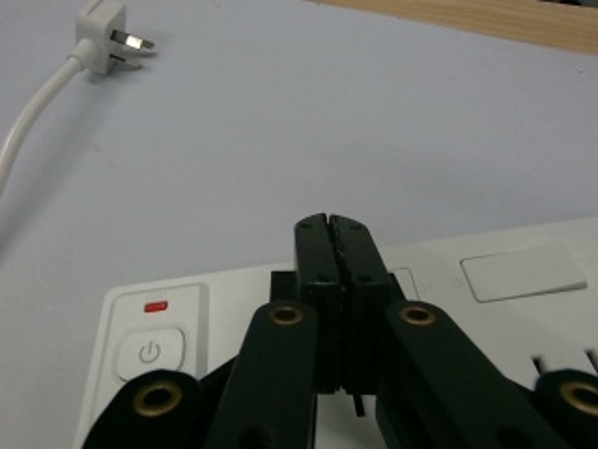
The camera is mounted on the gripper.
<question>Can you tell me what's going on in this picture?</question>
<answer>A black gripper with its jaws closed is positioned over a white power strip on a pale table, with a white plug and its cable lying nearby.</answer>
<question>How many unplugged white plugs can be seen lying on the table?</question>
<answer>There is one white plug lying on the table.</answer>
<question>Quick one: depth of the surface at 94,287?</question>
<answer>About 0.152 meters.</answer>
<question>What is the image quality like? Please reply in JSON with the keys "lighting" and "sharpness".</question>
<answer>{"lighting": "soft and somewhat dim", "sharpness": "slightly soft but objects are clearly recognisable"}</answer>
<question>Depth comparison between the surface at 333,51 and the surface at 53,206: which is farther?</question>
<answer>The surface at 333,51.</answer>
<question>From this vantage point, how far off is the power button at 148,354?</question>
<answer>About 0.108 meters.</answer>
